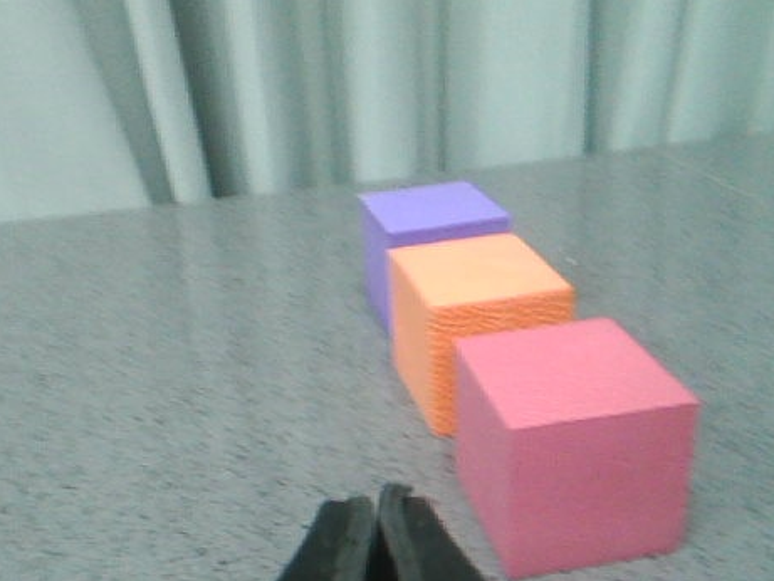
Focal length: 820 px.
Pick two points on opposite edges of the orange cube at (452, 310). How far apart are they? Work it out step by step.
True size ≈ 7.8 cm
Edges: (397, 364), (524, 242)
Size in the image = √((524 - 397)² + (364 - 242)²) = 176 px
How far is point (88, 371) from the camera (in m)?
0.404
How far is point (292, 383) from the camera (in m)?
0.383
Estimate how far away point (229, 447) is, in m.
0.341
